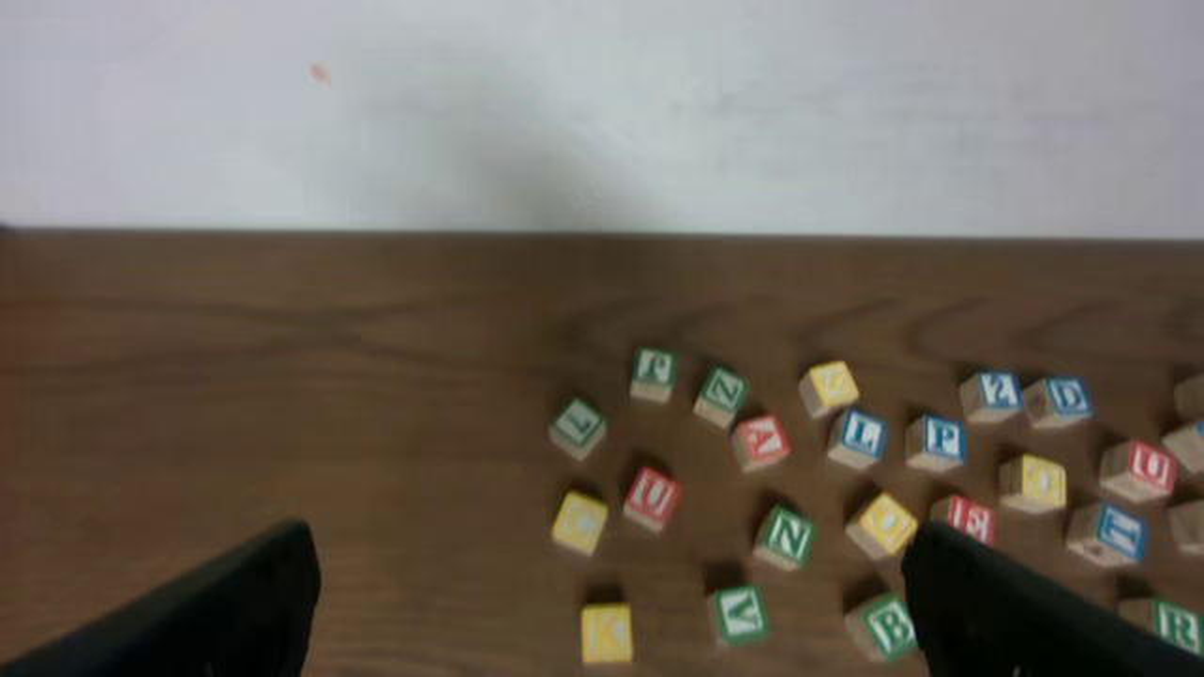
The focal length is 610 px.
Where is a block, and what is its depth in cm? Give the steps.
Location: (1110, 533)
Edges: (1107, 503), (1107, 566)
Span in the image = 566 - 503 = 63 px
Real span: about 4.6 cm
Distance = focal length * real span / span in the image = 610 * 4.6 / 63 = 44.5 cm
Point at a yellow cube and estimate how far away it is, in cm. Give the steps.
Location: (608, 645)
Edges: (582, 633), (631, 633)
Span in the image = 631 - 582 = 49 px
Real span: about 3.0 cm
Distance = focal length * real span / span in the image = 610 * 3.0 / 49 = 37.3 cm
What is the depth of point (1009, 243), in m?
0.566
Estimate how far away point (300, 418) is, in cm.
46.7
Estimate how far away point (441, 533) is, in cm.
43.1
